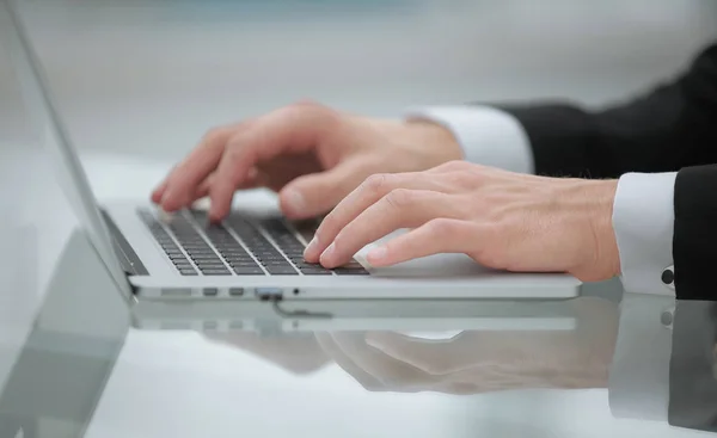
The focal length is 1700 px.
The depth of the laptop keyboard is 839 millimeters.
The estimated depth of the point at (459, 365) from the camera is 689 millimeters.
Of the point at (307, 298) and the point at (556, 112), the one with the larger depth is the point at (556, 112).
The point at (629, 187) sits 810 millimeters from the camera.
